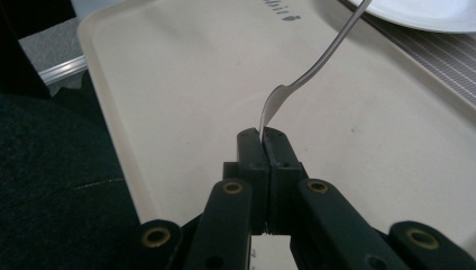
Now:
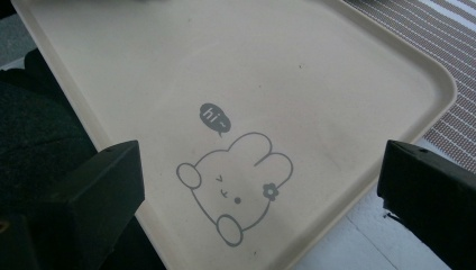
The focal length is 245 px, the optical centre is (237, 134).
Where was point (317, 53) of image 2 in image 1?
[374, 116]
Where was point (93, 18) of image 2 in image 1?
[146, 54]
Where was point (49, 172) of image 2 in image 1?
[85, 217]
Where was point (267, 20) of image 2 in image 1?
[321, 71]
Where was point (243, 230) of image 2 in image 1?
out of view
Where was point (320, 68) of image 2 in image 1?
[376, 134]
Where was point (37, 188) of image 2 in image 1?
[72, 234]
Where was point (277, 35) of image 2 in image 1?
[331, 89]
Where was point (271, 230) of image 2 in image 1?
out of view
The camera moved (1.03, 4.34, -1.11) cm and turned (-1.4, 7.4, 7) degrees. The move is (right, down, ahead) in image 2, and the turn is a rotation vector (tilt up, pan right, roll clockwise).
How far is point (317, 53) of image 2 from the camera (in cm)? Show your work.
In image 1: (374, 116)
Lens distortion: small
With the camera's turn undone = (374, 116) rotated by (1.4, -7.4, -7) degrees = (332, 97)
Shift in y = 97 - 53 = 44 px
Pixels from centre = 97 - 134 = -37 px
Depth = (focal length × move down - pixels from centre × move ahead) / shift = (245 × 4.34 - (-37) × (-1.11)) / 44 = (1063.3 - 41.07) / 44 = 1022.23 / 44 = 23.2 cm
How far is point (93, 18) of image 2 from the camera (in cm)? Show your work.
In image 1: (146, 54)
Lens distortion: small
With the camera's turn undone = (146, 54) rotated by (1.4, -7.4, -7) degrees = (97, 57)
Shift in y = 57 - 18 = 39 px
Pixels from centre = 57 - 134 = -77 px
Depth = (focal length × move down - pixels from centre × move ahead) / shift = (245 × 4.34 - (-77) × (-1.11)) / 39 = (1063.3 - 85.47) / 39 = 977.83 / 39 = 25.1 cm
